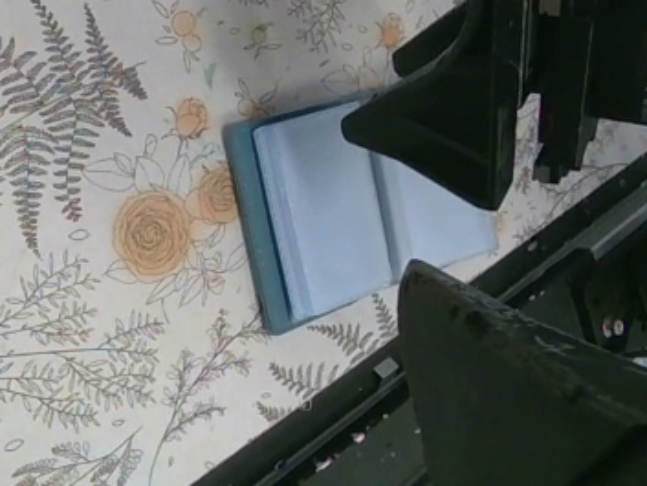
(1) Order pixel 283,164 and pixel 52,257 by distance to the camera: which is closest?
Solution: pixel 52,257
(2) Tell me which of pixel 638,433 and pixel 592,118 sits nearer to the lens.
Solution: pixel 638,433
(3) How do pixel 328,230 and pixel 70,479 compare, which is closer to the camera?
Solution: pixel 70,479
